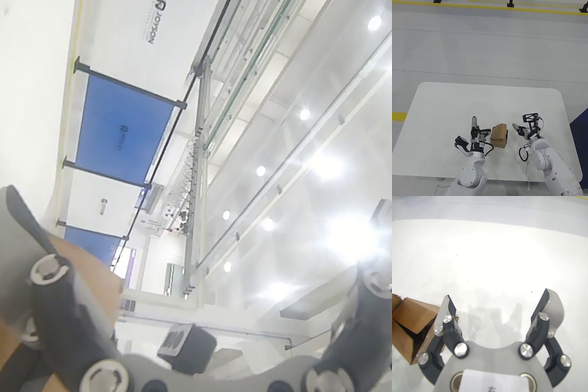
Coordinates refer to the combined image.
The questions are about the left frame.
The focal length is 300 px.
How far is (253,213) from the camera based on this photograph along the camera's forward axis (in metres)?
5.884

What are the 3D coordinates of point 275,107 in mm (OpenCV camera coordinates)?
(1589, -1780, 5868)

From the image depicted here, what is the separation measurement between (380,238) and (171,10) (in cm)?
293.0

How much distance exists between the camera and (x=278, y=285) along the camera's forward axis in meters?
5.877

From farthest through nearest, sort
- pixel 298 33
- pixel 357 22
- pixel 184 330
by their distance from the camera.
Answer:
1. pixel 298 33
2. pixel 357 22
3. pixel 184 330

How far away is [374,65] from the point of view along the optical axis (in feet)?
12.777

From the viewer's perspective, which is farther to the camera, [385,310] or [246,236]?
[246,236]

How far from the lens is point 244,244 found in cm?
626.5

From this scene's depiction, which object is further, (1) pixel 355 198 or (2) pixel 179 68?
(1) pixel 355 198

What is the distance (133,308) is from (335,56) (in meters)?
5.687

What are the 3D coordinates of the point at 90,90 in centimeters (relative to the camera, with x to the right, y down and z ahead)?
(-110.6, -110.7, 317.1)

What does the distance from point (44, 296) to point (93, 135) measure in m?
3.741

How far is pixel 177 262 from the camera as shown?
6992 millimetres

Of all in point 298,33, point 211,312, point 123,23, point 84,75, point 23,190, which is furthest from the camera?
point 211,312

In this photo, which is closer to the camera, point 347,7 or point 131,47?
point 131,47

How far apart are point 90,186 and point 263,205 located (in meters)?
3.150

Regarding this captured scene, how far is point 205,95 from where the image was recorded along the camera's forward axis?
20.329 ft

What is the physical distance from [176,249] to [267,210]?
260.3 cm

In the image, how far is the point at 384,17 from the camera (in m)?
3.776

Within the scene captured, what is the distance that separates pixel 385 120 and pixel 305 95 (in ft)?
4.862

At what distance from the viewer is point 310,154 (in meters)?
4.889

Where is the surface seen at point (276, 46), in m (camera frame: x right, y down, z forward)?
(1.427, -2.662, 5.140)

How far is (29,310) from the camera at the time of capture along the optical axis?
8.7 centimetres
